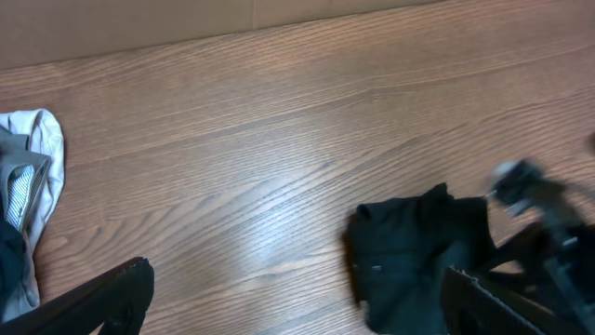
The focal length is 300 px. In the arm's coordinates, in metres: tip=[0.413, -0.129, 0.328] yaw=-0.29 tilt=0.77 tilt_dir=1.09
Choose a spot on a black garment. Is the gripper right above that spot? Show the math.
Black garment: at (416, 235)
Where the gripper would land: (251, 263)
Gap right in the picture ≈ 0.225 m
Gap up in the picture ≈ 0.040 m
Picture right, in the arm's axes = (cos(yaw), sin(yaw)) = (cos(-0.29), sin(-0.29)) = (0.958, -0.286)
Picture up, in the arm's axes = (-sin(yaw), cos(yaw)) = (0.286, 0.958)
Move = gap right × picture right + gap up × picture up = 0.225 × (0.958, -0.286) + 0.040 × (0.286, 0.958) = (0.227, -0.026) m
Goal = tip + move = (0.413, -0.129) + (0.227, -0.026) = (0.640, -0.155) m
Length of the move = √(0.227² + (-0.026)²) = 0.228 m
Lined up (within 0.02 m)? 0.228 ≥ 0.02, so no
